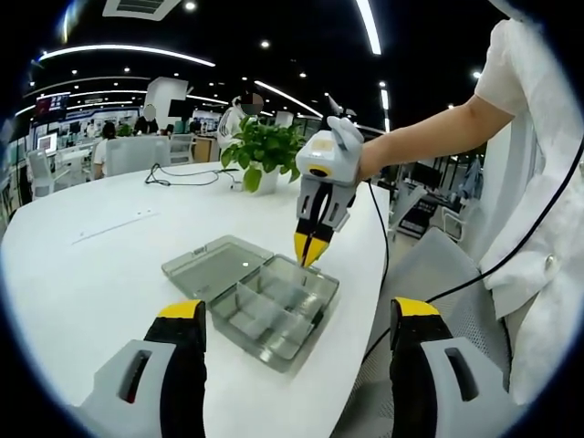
shallower of the surface at [233, 341] and the surface at [267, 294] = the surface at [233, 341]
the surface at [186, 169] range from camera = 37.0 in
camera range to the surface at [162, 105] = 141.0 in
distance from camera to the surface at [225, 175] = 37.3 in
the surface at [374, 115]/the surface at [432, 205] farther from lens = the surface at [374, 115]
point-to-point distance the surface at [186, 169]–the surface at [162, 105] = 190.5 in
